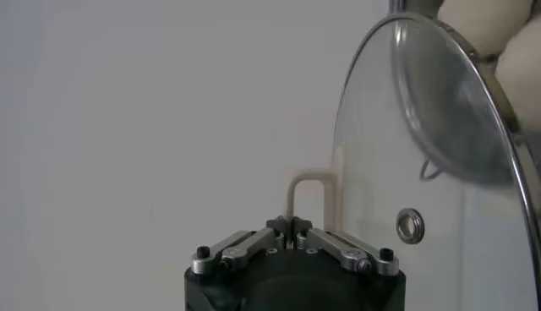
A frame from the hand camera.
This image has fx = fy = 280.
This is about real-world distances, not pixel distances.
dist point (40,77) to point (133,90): 7.4 in
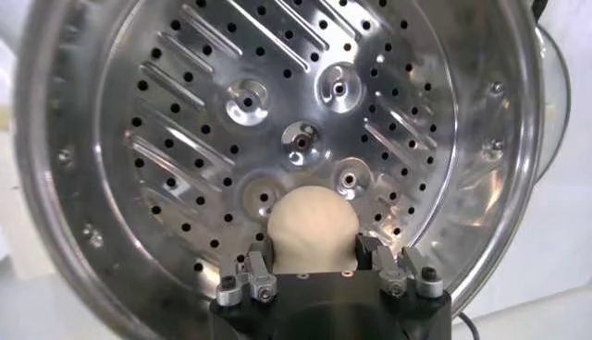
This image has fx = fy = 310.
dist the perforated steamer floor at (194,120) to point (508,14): 8.4 in
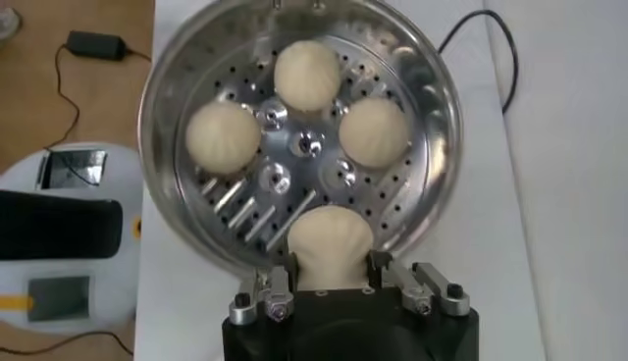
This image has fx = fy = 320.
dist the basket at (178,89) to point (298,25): 6.1 in
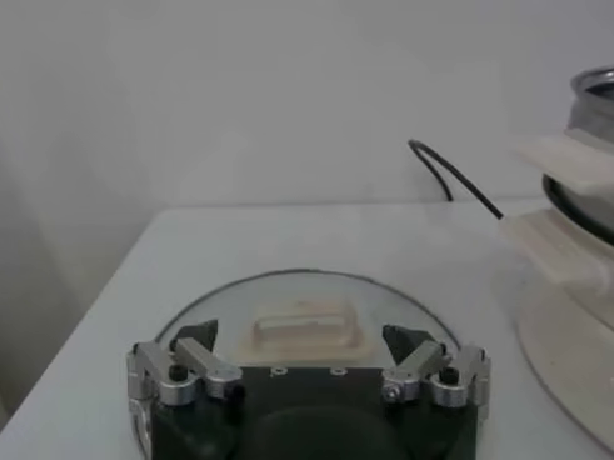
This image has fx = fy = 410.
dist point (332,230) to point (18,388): 29.4 in
